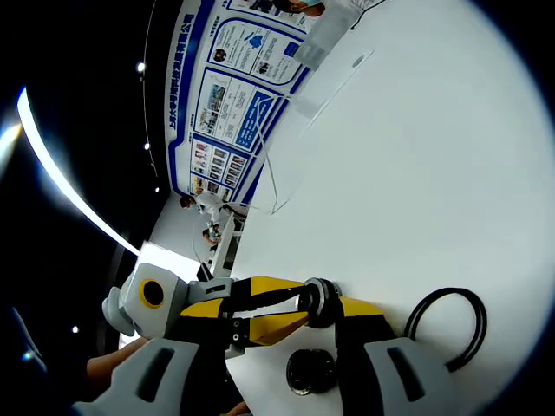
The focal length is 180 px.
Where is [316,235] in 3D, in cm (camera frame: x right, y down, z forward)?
(4.1, 2.4, 20.5)

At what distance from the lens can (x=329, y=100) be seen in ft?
1.133

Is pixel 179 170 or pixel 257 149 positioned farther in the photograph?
pixel 179 170

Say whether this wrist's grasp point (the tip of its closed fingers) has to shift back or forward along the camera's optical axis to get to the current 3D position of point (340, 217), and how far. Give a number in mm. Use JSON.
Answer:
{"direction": "forward", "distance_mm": 50}

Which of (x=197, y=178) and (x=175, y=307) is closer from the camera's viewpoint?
(x=175, y=307)

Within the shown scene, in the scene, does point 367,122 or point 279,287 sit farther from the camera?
point 367,122

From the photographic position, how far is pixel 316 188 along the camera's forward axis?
0.252m

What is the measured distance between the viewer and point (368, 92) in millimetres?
194

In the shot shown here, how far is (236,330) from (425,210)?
162 millimetres

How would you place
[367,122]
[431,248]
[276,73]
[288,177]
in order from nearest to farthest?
[431,248]
[367,122]
[288,177]
[276,73]

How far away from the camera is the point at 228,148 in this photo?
2776mm

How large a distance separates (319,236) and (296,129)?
0.467m

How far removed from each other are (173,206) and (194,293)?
464.3cm

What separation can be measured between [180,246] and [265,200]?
13.141ft

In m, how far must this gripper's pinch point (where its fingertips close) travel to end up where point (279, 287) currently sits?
0.022

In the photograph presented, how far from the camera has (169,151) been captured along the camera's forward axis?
2.898 meters

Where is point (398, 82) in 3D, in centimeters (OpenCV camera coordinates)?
(13.3, -14.9, 13.4)

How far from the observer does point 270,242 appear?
36.0 cm

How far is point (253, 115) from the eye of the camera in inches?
86.50

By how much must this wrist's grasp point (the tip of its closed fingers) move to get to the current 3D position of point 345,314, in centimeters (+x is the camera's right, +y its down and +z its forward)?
(2.9, -1.0, -4.5)

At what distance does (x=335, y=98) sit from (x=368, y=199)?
0.942 ft

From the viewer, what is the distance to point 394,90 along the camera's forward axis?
141 mm

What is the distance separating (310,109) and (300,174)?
0.583 ft

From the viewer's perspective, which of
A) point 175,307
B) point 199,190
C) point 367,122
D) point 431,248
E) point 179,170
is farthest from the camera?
point 199,190

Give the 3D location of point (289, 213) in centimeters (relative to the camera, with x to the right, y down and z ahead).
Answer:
(1.4, -0.1, 31.8)

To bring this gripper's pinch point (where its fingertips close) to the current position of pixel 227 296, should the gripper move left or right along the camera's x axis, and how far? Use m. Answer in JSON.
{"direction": "left", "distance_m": 0.054}

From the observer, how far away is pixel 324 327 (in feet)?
0.416
